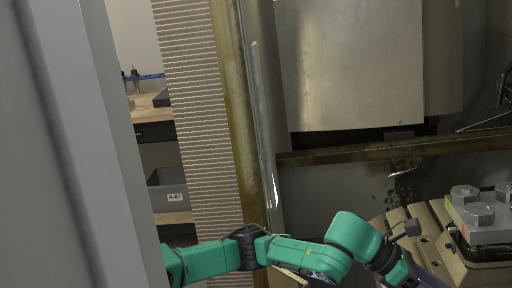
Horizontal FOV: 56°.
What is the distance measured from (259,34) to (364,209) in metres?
0.641

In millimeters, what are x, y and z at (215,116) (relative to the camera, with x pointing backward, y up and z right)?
(-1175, 67, -98)

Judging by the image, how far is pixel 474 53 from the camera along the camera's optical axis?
1.988 metres

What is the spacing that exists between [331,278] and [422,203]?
61.9 cm

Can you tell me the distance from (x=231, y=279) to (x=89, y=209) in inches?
42.02

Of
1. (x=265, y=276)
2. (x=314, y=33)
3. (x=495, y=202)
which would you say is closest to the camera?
(x=495, y=202)

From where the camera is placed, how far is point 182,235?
3.106 meters

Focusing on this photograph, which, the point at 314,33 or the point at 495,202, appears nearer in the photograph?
the point at 495,202

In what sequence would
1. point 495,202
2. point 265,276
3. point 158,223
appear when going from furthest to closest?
point 158,223 → point 265,276 → point 495,202

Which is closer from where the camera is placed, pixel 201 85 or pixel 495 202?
pixel 495 202

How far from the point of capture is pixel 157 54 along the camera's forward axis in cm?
305.5

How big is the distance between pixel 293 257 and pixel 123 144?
0.568m

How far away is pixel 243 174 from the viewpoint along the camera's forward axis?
47.80 inches

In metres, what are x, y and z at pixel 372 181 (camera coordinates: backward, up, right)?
(-1.509, -0.117, 0.363)

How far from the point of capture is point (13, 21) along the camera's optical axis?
0.911 ft

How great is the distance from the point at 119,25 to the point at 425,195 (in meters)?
2.068

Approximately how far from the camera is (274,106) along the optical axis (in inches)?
63.84

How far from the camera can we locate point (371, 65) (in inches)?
55.10

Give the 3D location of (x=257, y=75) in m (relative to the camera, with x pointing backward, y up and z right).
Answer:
(-1.215, 0.172, 0.004)

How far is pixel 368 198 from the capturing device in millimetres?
1530

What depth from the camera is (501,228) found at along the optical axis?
2.996 ft

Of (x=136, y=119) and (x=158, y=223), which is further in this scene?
(x=158, y=223)

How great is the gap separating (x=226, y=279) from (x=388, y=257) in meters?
0.619
